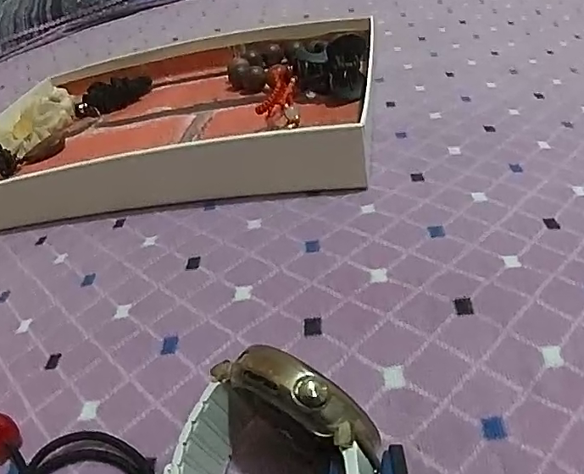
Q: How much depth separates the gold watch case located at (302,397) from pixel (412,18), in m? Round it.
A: 0.41
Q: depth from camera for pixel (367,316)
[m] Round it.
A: 0.18
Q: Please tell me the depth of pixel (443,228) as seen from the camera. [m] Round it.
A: 0.22
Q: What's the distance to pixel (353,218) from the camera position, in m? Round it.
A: 0.23
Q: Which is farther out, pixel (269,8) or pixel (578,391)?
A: pixel (269,8)
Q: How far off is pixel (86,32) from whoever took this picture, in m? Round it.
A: 0.95
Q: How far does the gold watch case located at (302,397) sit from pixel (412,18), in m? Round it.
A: 0.51
